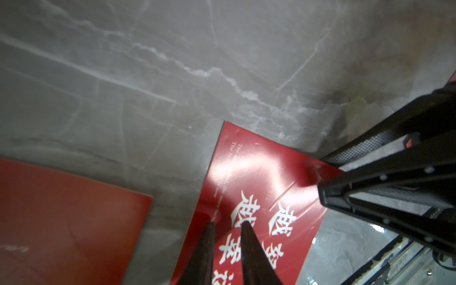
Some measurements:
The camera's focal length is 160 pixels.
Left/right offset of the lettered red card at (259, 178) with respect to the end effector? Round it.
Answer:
right: 2 centimeters
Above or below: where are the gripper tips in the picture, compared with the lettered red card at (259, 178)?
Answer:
below
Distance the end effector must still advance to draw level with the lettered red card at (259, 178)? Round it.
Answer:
2 centimeters
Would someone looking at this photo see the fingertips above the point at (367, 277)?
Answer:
yes
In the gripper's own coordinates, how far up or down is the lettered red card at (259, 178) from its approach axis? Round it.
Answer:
up: 2 centimeters
